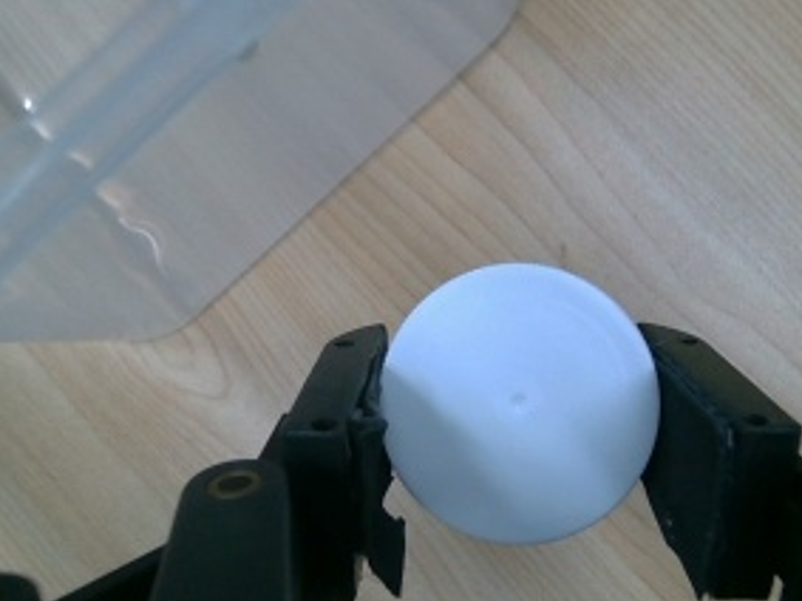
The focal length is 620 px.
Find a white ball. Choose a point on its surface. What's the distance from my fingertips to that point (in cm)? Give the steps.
Where the fingertips would meet: at (506, 365), depth ≈ 11.2 cm
White ball: at (520, 401), depth ≈ 8.7 cm
Forward = object depth − fingertip depth = 8.7 − 11.2 = -2.5 cm
Right of the fingertips ≈ 0.0 cm
Down from the fingertips ≈ 0.4 cm
Straight-line distance = √(forward² + right² + down²) = √((-2.5)² + 0.0² + 0.4²) = 2.5 cm
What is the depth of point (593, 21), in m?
0.18
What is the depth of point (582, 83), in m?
0.18
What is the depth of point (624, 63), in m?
0.18
